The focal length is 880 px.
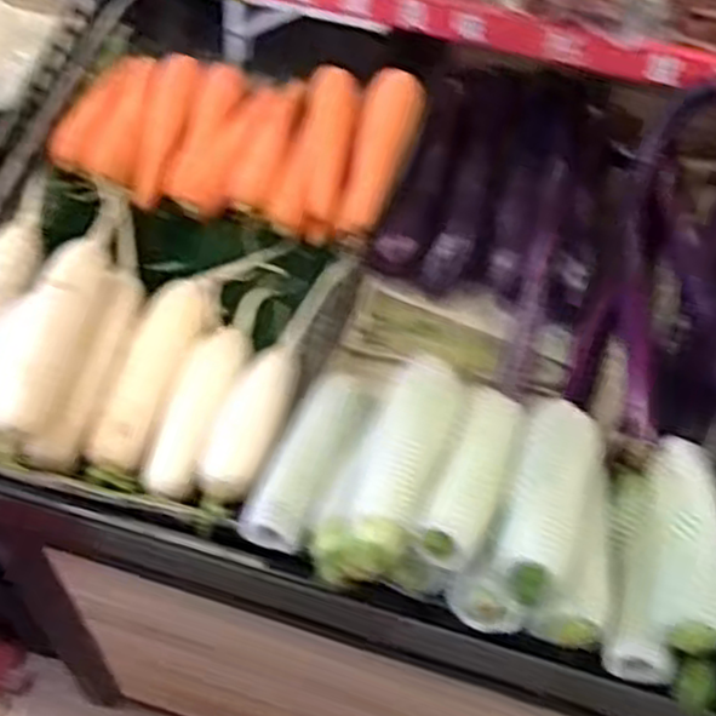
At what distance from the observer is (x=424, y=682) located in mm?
1357

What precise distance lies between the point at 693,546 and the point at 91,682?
1088 mm

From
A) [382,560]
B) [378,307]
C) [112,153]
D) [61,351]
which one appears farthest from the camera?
[112,153]

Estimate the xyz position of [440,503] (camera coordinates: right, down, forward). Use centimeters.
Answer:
(7.1, 12.5, 72.6)

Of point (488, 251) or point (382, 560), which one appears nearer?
point (382, 560)

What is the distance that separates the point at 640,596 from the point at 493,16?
26.80 inches

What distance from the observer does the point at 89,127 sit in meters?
1.096

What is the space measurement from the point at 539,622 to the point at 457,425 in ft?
0.623

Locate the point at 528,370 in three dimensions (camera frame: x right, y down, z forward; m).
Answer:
(0.181, 0.017, 0.918)

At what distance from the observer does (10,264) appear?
3.224 ft

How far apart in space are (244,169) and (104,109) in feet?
0.603

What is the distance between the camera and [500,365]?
3.053 feet

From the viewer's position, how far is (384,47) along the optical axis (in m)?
1.094

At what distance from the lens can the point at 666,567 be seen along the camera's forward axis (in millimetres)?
717

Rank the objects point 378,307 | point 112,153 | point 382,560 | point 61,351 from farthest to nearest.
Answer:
point 112,153
point 378,307
point 61,351
point 382,560

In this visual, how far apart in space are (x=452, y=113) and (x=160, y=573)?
2.329 ft

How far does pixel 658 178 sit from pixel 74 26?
0.739 m

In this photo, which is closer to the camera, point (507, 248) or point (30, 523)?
point (507, 248)

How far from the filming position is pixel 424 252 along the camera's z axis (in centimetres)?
98.5

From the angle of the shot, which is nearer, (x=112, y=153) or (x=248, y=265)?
(x=248, y=265)

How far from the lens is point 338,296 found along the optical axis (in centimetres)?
97.8

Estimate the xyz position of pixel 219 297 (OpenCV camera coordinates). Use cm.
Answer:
(-14.6, -5.9, 97.4)

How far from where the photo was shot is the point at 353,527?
734mm
